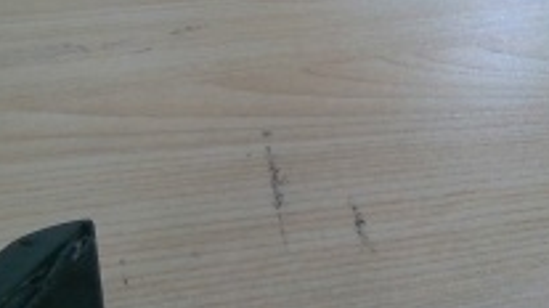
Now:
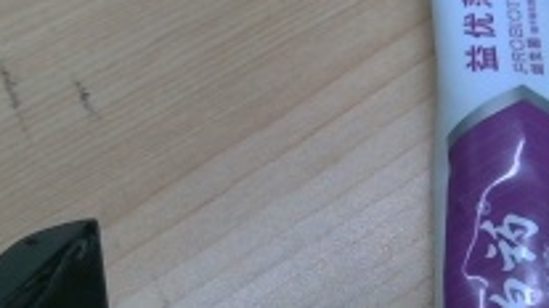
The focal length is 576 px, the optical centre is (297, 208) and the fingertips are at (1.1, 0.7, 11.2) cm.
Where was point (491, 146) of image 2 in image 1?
out of view
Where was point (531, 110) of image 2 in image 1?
out of view
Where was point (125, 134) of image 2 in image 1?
[401, 279]
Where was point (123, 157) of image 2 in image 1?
[394, 304]
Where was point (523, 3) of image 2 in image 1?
out of view
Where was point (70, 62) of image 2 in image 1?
[350, 182]
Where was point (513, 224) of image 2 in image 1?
out of view
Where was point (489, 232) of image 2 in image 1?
out of view
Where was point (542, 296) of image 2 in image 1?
out of view
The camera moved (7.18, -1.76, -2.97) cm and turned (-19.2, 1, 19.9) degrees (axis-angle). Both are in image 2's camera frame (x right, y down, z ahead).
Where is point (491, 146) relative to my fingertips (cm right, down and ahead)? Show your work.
Match in image 1: out of view, so can't triangulate
Estimated depth ~ 13.9 cm
Right of the camera = (x - centre x) * depth / focal length = (491 - 297) * 13.9 / 576 = 4.7 cm
Down from the camera = (y - centre y) * depth / focal length = (146 - 208) * 13.9 / 576 = -1.5 cm
Offset = (right, down, depth) - fingertips = (4.7, -1.5, 13.9) - (1.1, 0.7, 11.2) = (3.6, -2.2, 2.7) cm
Would closing now pinch that exact spot? no
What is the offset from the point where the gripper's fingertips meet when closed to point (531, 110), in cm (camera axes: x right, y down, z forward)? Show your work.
Match in image 1: out of view, so can't triangulate
Estimated depth ~ 14.1 cm
Right of the camera = (x - centre x) * depth / focal length = (531 - 297) * 14.1 / 576 = 5.7 cm
Down from the camera = (y - centre y) * depth / focal length = (110 - 208) * 14.1 / 576 = -2.4 cm
Offset = (right, down, depth) - fingertips = (5.7, -2.4, 14.1) - (1.1, 0.7, 11.2) = (4.6, -3.1, 2.9) cm
Would closing now pinch that exact spot? no
